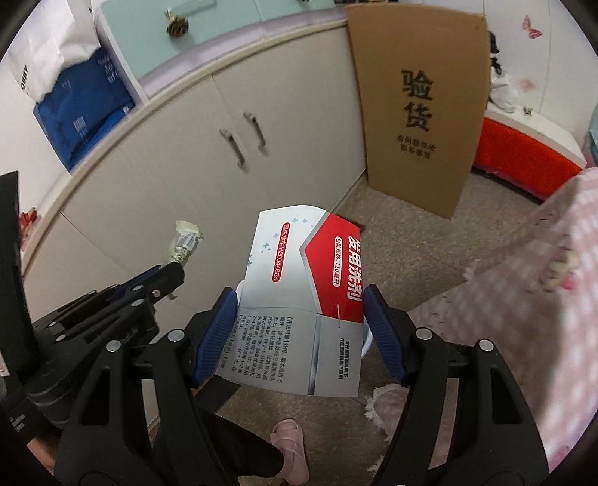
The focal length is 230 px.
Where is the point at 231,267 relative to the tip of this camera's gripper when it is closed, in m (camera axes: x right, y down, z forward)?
(-0.191, 0.067, 0.483)

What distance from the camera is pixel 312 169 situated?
71.9 cm

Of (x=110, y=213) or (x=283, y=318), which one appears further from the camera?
(x=110, y=213)

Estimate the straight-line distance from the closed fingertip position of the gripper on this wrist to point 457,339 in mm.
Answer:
200

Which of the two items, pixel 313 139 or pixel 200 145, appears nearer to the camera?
pixel 200 145

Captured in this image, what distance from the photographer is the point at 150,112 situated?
0.294 metres

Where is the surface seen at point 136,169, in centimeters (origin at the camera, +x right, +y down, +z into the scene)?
(-28.5, -10.5, 31.9)

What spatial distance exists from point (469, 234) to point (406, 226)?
11.65 inches

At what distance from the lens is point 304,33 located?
1.442 feet

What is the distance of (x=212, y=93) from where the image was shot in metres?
0.366

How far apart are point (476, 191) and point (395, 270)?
62.0cm

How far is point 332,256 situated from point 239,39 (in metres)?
0.617

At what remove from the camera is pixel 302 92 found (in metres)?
0.538

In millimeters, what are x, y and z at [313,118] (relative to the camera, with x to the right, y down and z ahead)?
(37, -325, 618)

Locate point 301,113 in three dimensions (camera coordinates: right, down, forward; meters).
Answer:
(0.002, -0.317, 0.571)

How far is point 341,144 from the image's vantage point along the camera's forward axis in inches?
31.09

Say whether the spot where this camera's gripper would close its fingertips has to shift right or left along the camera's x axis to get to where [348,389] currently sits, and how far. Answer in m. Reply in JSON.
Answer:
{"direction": "right", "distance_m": 0.019}

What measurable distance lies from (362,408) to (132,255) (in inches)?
29.77

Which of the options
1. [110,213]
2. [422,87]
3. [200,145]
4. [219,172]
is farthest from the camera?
[422,87]

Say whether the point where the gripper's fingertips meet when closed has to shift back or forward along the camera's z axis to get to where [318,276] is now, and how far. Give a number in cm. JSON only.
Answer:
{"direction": "back", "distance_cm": 3.0}

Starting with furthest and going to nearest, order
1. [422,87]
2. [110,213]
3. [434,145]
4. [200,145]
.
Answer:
[434,145] > [422,87] > [200,145] > [110,213]

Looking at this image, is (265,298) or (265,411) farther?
(265,411)

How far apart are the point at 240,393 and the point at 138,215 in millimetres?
684

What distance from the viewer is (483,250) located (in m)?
0.723

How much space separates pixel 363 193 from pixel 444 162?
0.427 metres

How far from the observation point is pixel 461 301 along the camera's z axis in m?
0.204

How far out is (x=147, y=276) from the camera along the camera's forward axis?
12.2 cm
